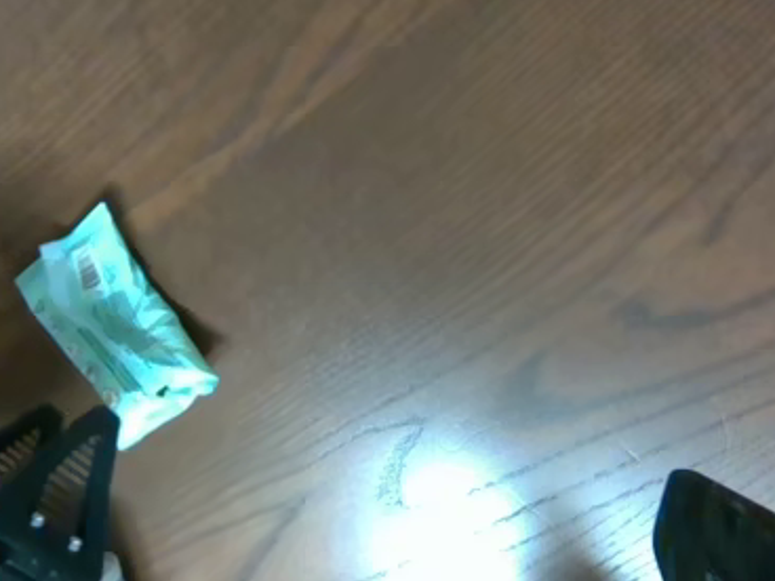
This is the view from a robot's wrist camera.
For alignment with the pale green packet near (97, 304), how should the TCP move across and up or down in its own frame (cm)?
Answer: Shift 11.9 cm to the left and 10.3 cm down.
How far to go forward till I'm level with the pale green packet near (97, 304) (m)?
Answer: That'd be 0.286 m.
